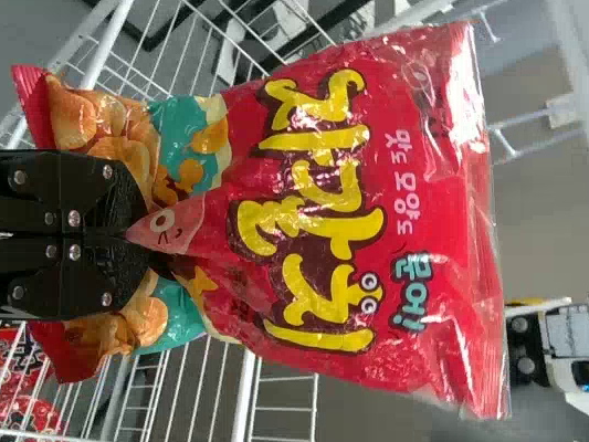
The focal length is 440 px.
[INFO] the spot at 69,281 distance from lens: 14 cm
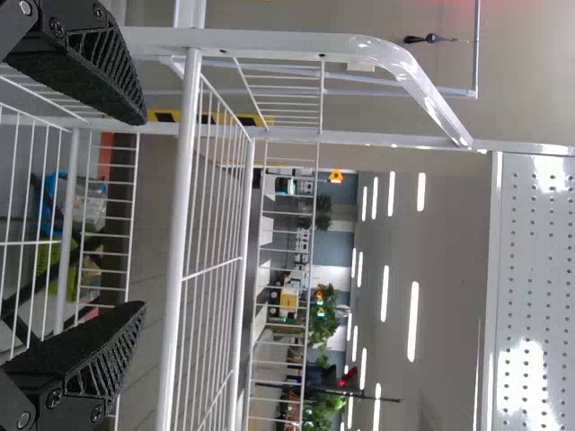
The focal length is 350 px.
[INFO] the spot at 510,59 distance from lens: 145 cm
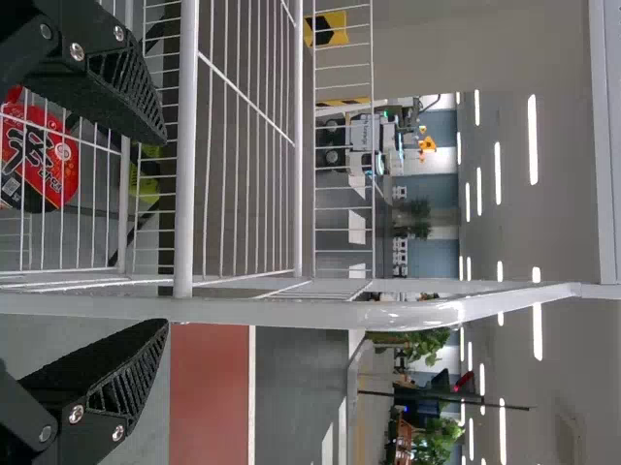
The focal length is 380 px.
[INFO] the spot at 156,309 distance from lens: 25 cm
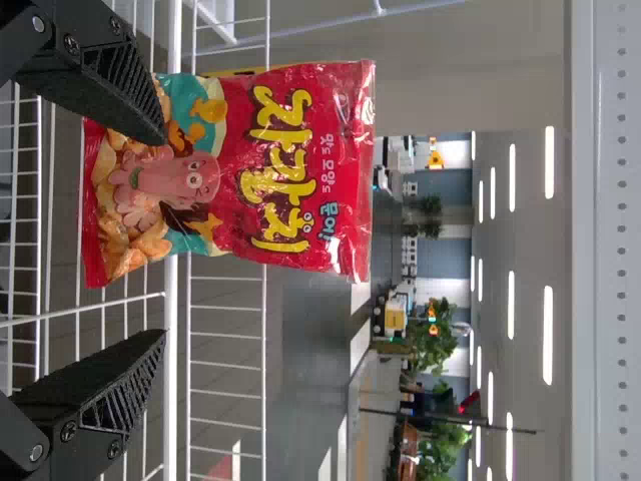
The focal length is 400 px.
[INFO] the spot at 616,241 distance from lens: 28 cm
